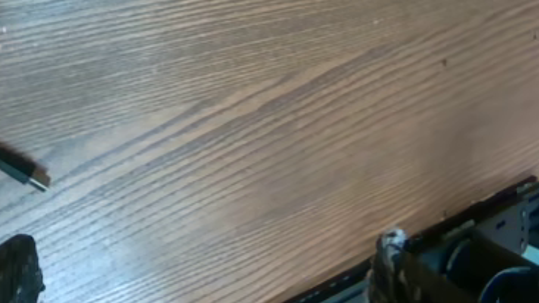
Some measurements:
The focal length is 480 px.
1. In which direction and by how much should the end effector translate sideways to align with the small plug at (9,161)? Round it.
left 12 cm
